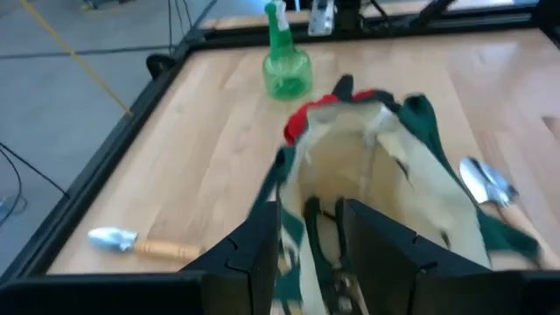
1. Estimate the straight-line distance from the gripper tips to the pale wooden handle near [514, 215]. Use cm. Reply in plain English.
Distance from the fingertips to the pale wooden handle near [514, 215]: 30.4 centimeters.
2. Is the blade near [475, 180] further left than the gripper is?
Nope
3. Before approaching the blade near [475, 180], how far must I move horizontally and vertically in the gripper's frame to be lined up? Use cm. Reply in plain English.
The alignment correction needed for the blade near [475, 180] in the end effector's frame is 22.6 centimeters to the right and 8.6 centimeters down.
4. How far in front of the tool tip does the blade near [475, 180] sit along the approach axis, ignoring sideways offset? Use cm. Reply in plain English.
Depth-wise, along the approach, the blade near [475, 180] lies in front of the fingers by 21.9 centimeters.
